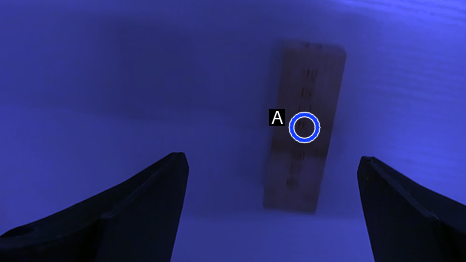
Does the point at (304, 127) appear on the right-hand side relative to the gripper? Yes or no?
Yes

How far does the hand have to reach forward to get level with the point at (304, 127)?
Approximately 1.5 cm

